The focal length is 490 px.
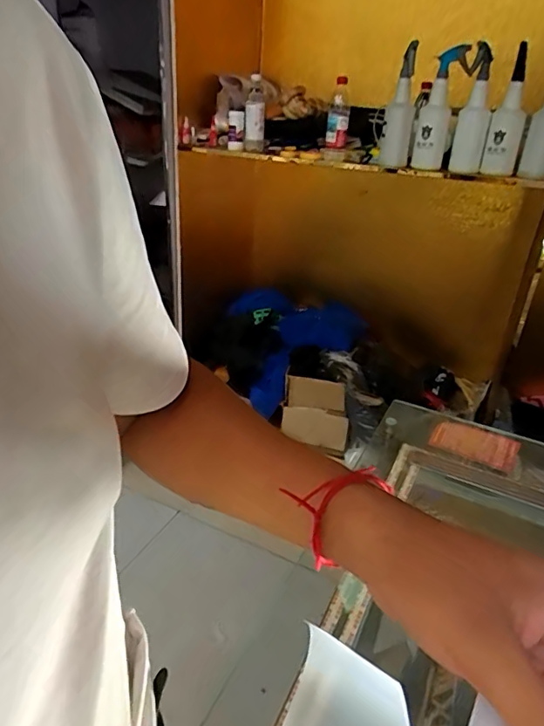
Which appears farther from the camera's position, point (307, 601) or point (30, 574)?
point (307, 601)

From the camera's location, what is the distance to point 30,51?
0.19 meters

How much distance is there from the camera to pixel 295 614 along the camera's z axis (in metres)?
1.56

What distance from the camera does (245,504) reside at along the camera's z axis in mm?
319

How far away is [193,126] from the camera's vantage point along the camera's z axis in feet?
5.67

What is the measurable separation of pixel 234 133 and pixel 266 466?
5.110 ft

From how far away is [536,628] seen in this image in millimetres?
203

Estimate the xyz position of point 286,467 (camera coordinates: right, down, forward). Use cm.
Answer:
(0.9, 6.6, 31.1)

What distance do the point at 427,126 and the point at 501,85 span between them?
8.88 inches

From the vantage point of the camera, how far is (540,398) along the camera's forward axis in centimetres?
187.2

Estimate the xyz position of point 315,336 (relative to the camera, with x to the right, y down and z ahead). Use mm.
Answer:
(183, -113, 2095)

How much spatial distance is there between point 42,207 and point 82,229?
0.02 m

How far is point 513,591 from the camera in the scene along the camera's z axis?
0.21 m

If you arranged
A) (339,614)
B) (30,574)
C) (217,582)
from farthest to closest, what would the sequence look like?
(217,582), (339,614), (30,574)

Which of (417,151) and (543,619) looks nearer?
(543,619)

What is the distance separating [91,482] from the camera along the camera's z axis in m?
0.21

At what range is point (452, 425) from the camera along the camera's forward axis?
3.001ft

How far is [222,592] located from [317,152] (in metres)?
1.45

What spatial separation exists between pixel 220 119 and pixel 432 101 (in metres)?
0.72

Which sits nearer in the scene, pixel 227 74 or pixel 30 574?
pixel 30 574

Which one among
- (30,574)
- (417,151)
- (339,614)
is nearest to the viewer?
(30,574)

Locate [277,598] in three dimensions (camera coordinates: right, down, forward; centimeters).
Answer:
(1.8, 76.4, 160.6)
